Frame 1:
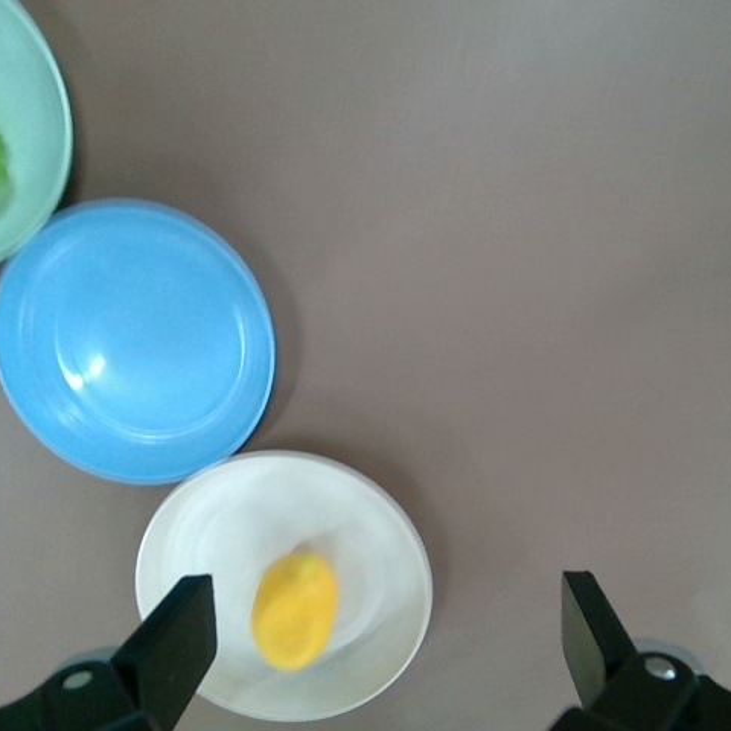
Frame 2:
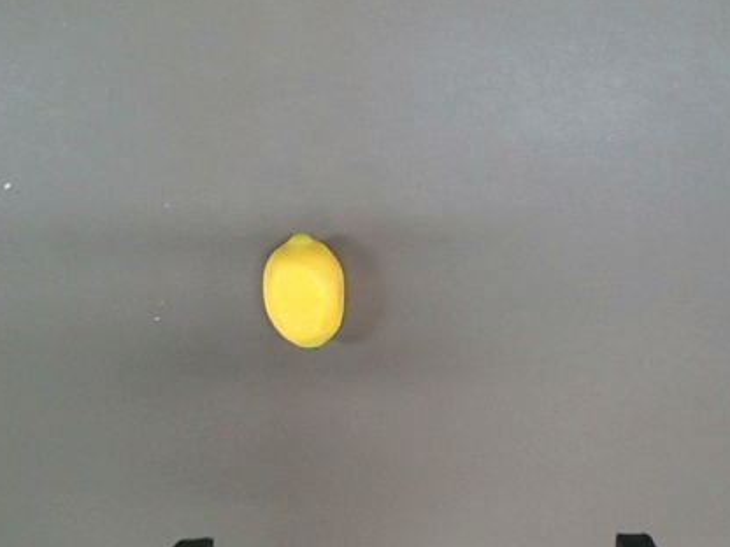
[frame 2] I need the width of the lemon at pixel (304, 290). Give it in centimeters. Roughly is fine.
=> It measures about 6 cm.
